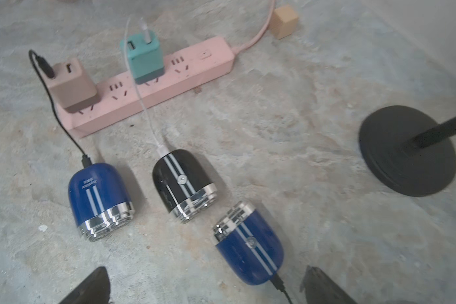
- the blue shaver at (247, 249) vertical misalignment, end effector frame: Down: 8.7 cm
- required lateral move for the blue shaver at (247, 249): Right
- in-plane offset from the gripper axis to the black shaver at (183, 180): Left: 2.5 cm; down: 4.3 cm
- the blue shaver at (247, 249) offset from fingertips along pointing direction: 9.0 cm
